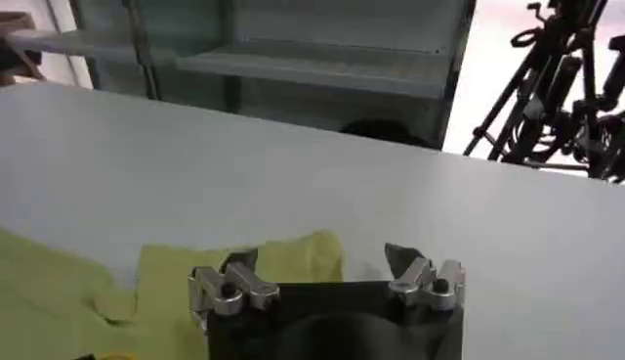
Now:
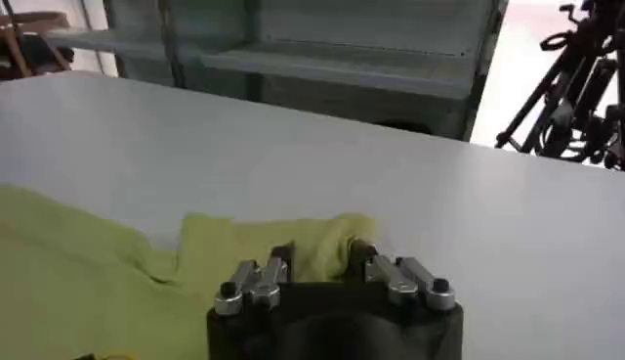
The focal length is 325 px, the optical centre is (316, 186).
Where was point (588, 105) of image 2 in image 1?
[556, 101]
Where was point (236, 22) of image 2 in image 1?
[210, 23]
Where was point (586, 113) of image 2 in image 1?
[554, 109]
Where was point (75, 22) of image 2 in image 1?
[42, 22]
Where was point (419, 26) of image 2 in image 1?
[394, 24]
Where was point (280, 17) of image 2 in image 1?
[255, 16]
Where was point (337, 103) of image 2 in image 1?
[316, 102]
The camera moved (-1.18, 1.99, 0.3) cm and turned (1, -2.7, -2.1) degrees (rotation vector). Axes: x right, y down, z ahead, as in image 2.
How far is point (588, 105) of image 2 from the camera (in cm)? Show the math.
In image 1: (556, 101)
Lens distortion: small
Without the rotation = (556, 101) rotated by (-1, 2.7, 2.1) degrees = (582, 113)
Disparity in y = 113 - 105 = 8 px, too small to triangulate
Estimated depth ≈ 80.7 cm
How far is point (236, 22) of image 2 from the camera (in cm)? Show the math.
In image 1: (210, 23)
Lens distortion: small
Without the rotation = (210, 23) rotated by (-1, 2.7, 2.1) degrees = (233, 29)
Disparity in y = 29 - 22 = 7 px, too small to triangulate
Estimated depth ≈ 123.8 cm
